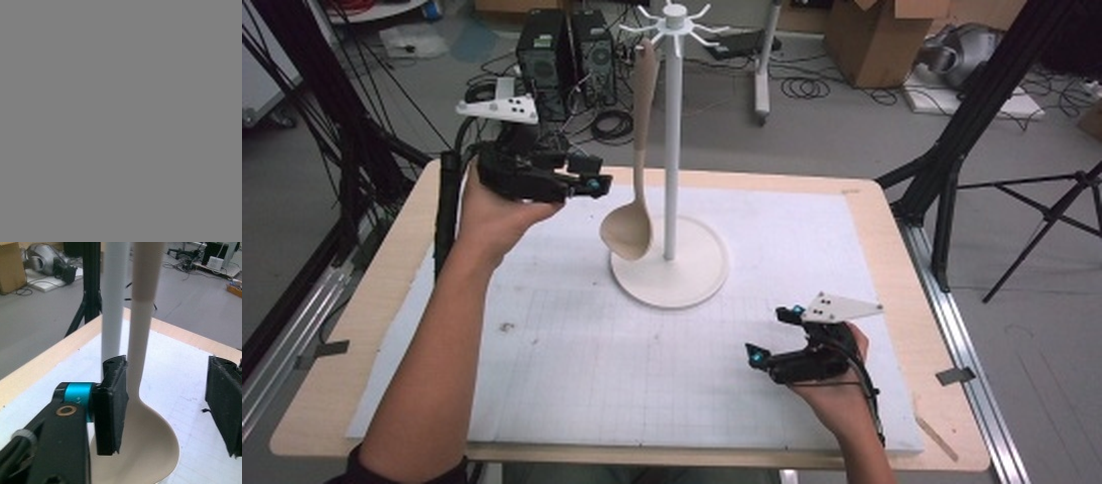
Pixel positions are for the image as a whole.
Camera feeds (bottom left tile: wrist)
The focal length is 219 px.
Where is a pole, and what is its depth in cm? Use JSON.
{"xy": [115, 303], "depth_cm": 18.1}
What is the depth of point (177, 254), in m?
3.38
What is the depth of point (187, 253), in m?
3.29
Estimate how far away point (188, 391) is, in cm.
47.9
